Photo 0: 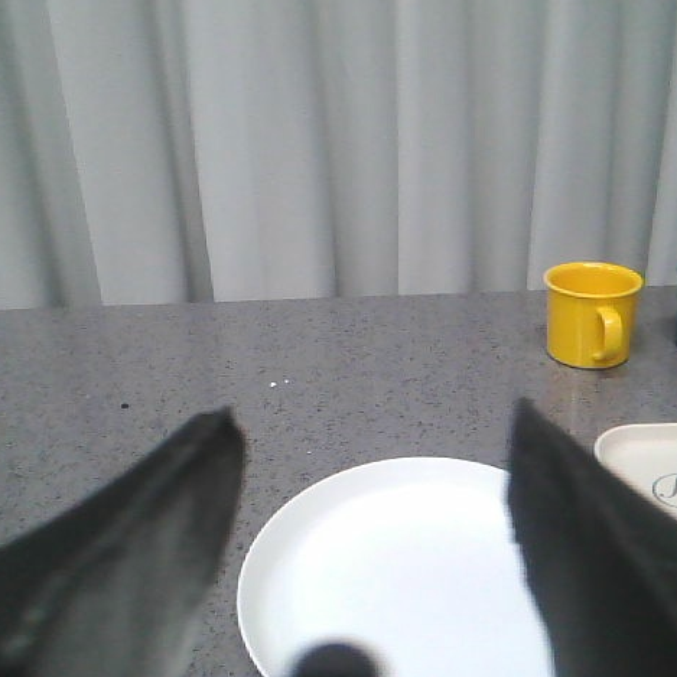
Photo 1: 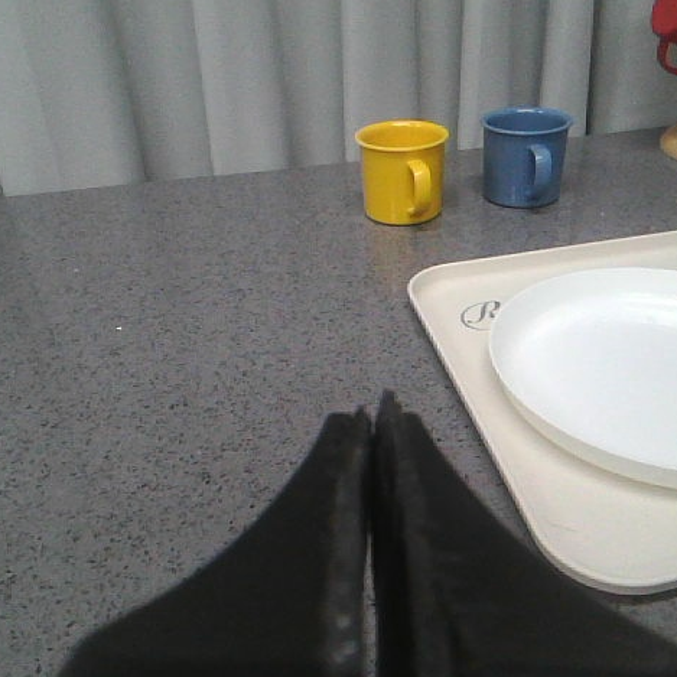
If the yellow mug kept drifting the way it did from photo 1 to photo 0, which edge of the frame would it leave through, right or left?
right
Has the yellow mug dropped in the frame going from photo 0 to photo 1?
no
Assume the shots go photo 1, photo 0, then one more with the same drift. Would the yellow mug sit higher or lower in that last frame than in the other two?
lower
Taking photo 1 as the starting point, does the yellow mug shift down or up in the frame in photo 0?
down
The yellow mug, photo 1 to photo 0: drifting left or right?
right
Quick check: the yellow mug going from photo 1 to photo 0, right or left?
right
